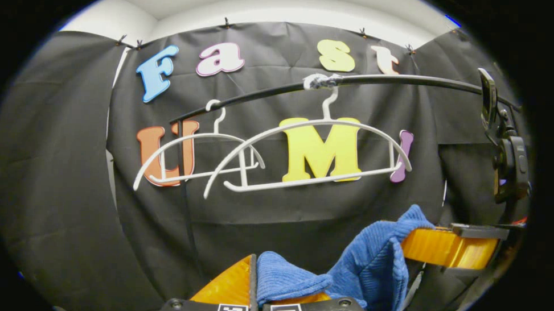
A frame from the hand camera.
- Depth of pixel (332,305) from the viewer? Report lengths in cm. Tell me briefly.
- That's 5.3 centimeters.
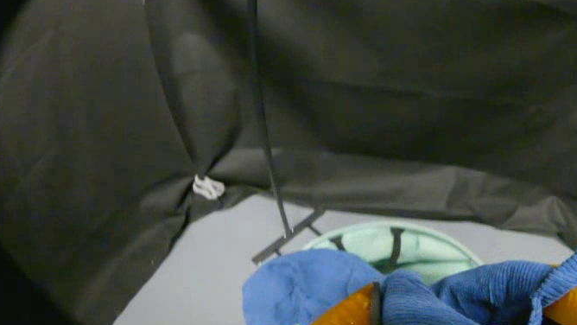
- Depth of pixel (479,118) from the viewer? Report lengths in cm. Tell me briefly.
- That's 53.8 centimeters.
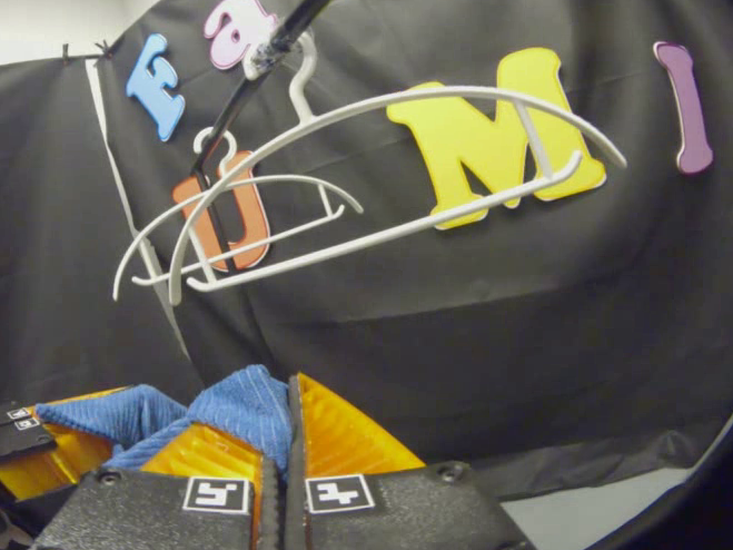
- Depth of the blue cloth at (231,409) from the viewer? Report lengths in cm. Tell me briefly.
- That's 10.2 centimeters.
